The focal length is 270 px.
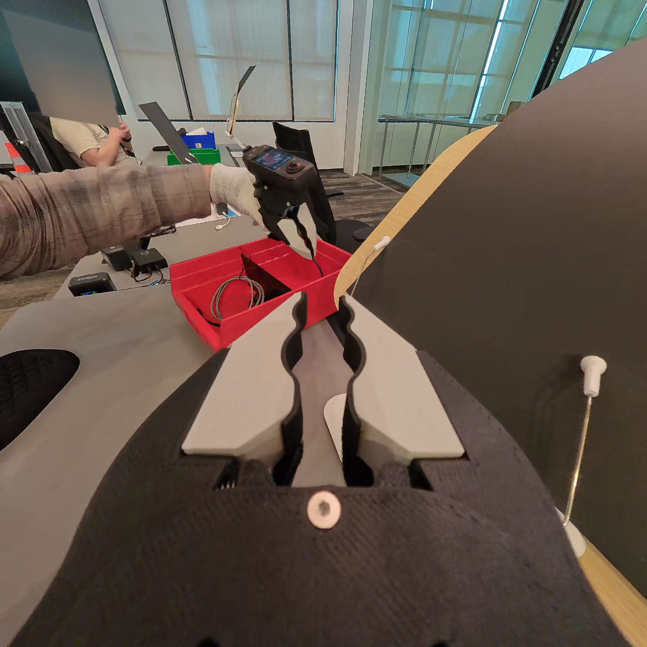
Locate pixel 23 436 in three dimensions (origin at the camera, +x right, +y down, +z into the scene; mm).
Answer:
(-379, 142, 342)

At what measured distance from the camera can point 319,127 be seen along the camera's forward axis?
4.567 metres

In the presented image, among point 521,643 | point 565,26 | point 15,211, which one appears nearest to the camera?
point 521,643

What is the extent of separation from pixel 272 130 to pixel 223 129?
0.740 m

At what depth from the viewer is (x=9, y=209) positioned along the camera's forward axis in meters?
0.357

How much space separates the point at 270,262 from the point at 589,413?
0.558 m

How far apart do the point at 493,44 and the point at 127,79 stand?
18.080ft

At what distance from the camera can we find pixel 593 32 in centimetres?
366.5

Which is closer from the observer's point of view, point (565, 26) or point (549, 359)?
point (549, 359)

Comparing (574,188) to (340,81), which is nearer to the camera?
(574,188)

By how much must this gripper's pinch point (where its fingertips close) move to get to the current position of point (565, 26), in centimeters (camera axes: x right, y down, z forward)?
(92.8, -112.2, 88.7)

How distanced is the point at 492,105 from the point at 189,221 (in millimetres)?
6229

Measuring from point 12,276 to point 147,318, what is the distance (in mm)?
183

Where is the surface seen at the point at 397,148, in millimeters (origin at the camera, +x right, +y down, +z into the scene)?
(1287, -3059, 4743)

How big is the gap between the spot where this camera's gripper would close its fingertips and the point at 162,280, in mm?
731

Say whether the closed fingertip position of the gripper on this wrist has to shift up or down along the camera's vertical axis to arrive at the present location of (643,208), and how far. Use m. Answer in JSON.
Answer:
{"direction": "up", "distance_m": 0.058}

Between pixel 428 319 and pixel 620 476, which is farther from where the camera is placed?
pixel 428 319

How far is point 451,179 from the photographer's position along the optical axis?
10.42 inches

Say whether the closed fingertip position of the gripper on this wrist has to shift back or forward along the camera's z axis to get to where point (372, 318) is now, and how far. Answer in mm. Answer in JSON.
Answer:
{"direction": "back", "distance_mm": 40}

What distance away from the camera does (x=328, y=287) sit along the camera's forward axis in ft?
1.561

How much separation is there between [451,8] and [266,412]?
642.6 centimetres

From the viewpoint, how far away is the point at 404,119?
4246 millimetres

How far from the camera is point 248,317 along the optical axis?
39.4cm

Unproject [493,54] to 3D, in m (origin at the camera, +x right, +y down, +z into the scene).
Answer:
(2.781, -4.401, 4.440)

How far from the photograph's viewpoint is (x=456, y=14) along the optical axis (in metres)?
4.085

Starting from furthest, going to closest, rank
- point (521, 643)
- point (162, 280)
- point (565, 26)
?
point (565, 26)
point (162, 280)
point (521, 643)

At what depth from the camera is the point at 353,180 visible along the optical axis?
4575mm
